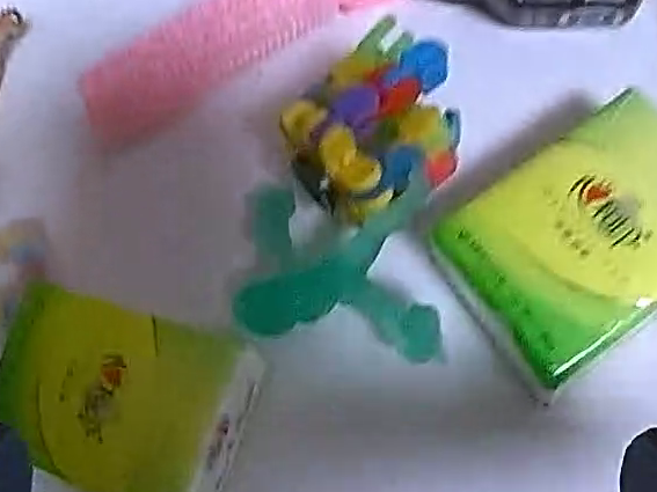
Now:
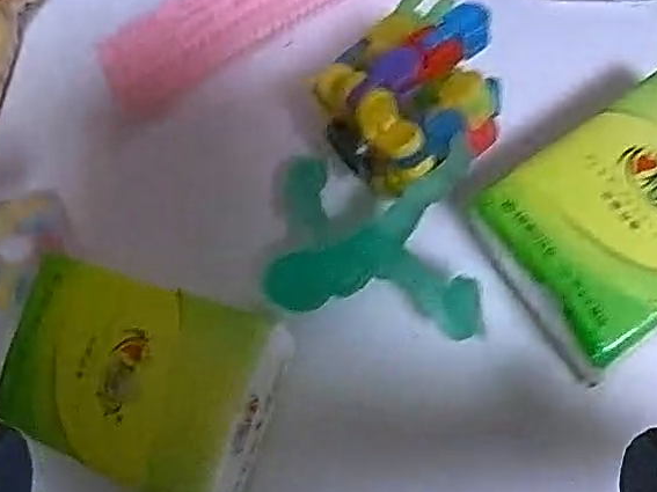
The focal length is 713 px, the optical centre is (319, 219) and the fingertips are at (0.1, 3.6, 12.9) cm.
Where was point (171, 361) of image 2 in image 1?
[148, 384]
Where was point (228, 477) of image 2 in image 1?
out of view
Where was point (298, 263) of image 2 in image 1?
[266, 290]
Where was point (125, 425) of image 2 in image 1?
[105, 445]
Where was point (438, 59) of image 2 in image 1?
[396, 96]
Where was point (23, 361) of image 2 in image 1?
[9, 387]
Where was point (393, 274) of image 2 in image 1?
[356, 301]
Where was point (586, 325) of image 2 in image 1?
[537, 350]
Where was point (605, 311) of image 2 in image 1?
[554, 337]
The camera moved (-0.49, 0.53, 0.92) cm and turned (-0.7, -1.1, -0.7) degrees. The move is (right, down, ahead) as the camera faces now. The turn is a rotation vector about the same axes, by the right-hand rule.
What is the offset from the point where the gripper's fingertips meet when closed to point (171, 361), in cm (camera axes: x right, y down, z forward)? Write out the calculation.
Same point in image 1: (148, 384)
Lens distortion: too large to triangulate
Depth ≈ 15.3 cm
Right of the camera = (x − centre x) × depth / focal length = (171 − 319) × 15.3 / 713 = -3.2 cm
Down from the camera = (y − centre y) × depth / focal length = (361 − 219) × 15.3 / 713 = 3.0 cm
From the fingertips = (right, down, depth) − fingertips = (-3.2, 3.0, 15.3) − (0.1, 3.6, 12.9) = (-3.3, -0.6, 2.4) cm
Between the fingers? no
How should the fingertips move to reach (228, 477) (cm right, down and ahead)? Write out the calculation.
Same point in image 1: out of view, so can't triangulate
Depth ≈ 14.9 cm
Right of the camera ≈ -2.0 cm
Down from the camera ≈ 5.7 cm
From the fingertips = (right, down, depth) − fingertips = (-2.0, 5.7, 14.9) − (0.1, 3.6, 12.9) = (-2.1, 2.1, 2.0) cm
Between the fingers? no
